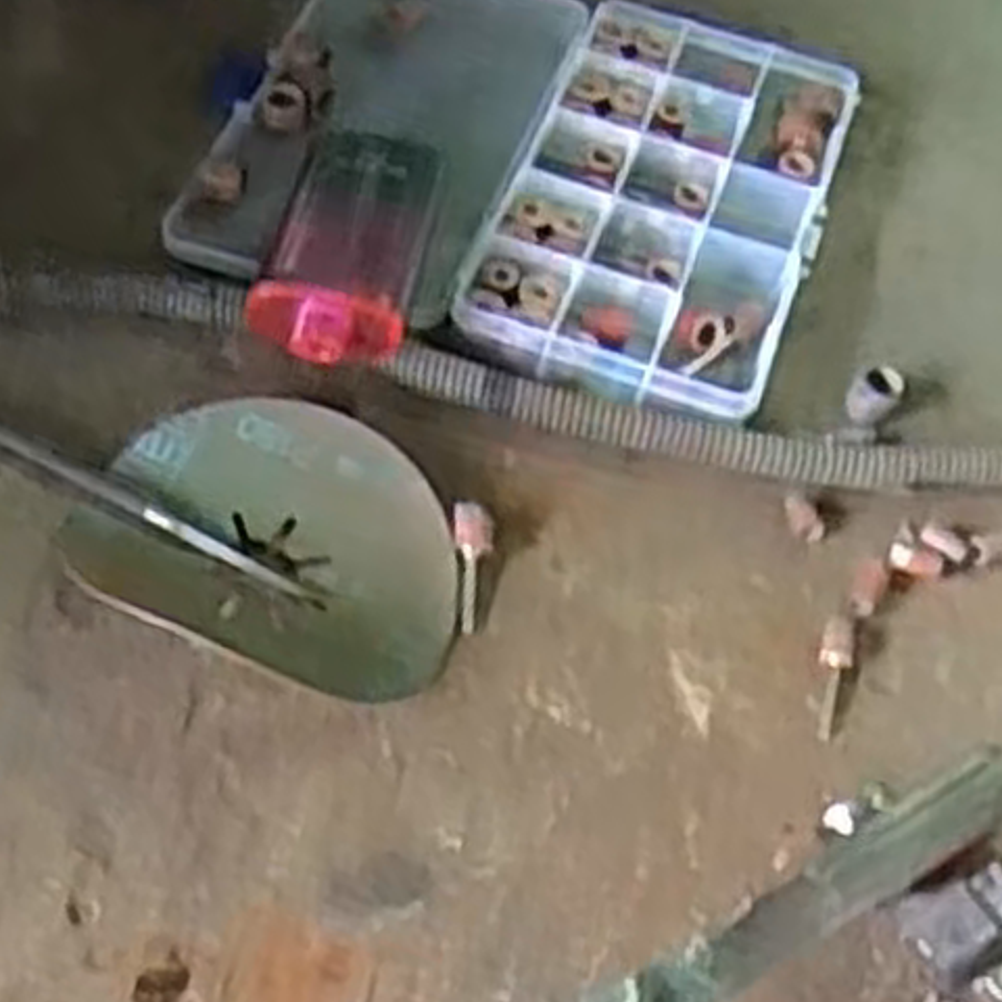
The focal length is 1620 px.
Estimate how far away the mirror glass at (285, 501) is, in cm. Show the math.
Endpoints: (70, 509), (447, 662)
Real size ≈ 11.5 cm
Size in pixels = √((447 - 70)² + (662 - 509)²) = 407 px
Depth = focal length · real size / size in pixels = 1620 · 11.5 / 407 = 45.8 cm
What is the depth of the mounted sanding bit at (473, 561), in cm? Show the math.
Endpoints: (463, 500), (474, 633)
Real size ≈ 3.8 cm
Size in pixels = √((474 - 463)² + (633 - 500)²) = 133 px
Depth = focal length · real size / size in pixels = 1620 · 3.8 / 133 = 46.3 cm
